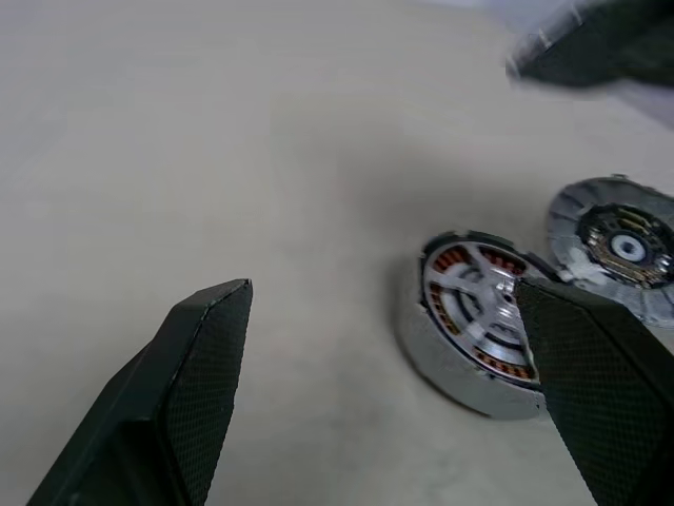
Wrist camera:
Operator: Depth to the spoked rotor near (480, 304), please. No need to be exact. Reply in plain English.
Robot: The spoked rotor near (480, 304) is at a depth of 6 inches.
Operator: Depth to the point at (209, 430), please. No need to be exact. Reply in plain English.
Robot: The point at (209, 430) is at a depth of 3 inches.
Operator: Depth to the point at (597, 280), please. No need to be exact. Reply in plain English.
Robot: The point at (597, 280) is at a depth of 6 inches.
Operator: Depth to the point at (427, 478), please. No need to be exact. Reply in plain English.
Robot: The point at (427, 478) is at a depth of 5 inches.
